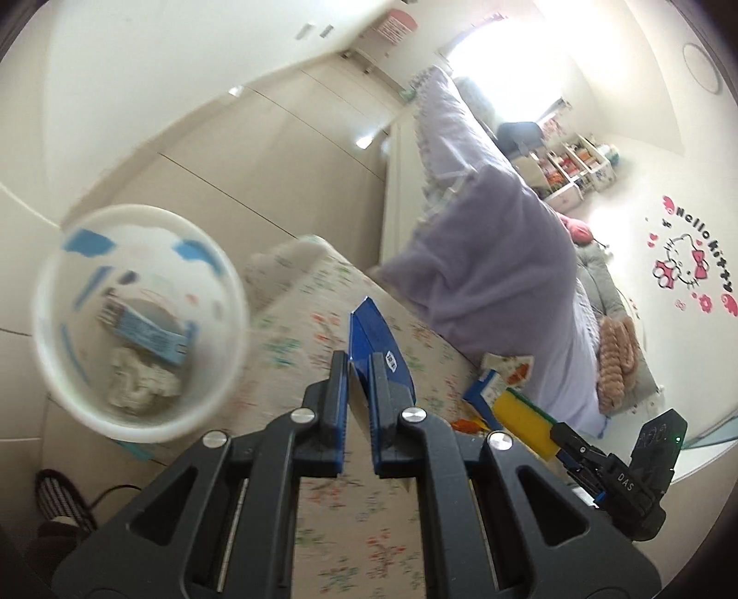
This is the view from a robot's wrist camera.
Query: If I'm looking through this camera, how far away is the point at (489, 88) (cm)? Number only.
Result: 215
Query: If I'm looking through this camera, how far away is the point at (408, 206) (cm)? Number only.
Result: 84
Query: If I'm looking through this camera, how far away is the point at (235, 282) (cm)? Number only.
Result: 23
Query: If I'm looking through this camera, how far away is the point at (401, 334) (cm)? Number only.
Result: 32
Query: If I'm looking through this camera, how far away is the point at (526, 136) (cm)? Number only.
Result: 172
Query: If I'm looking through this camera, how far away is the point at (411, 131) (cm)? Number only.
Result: 116
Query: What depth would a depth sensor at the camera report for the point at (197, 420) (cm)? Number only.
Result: 16
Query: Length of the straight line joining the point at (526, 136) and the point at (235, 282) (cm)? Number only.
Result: 241
